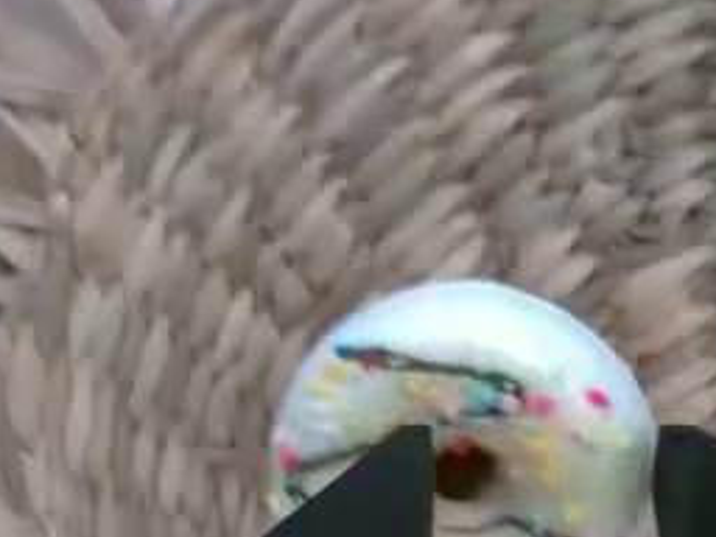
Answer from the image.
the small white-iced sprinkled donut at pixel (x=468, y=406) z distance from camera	10 centimeters.
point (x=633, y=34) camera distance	11 centimeters.
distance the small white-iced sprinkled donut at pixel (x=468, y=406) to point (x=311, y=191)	4 centimeters.
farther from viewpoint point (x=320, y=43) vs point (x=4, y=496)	Point (x=4, y=496).
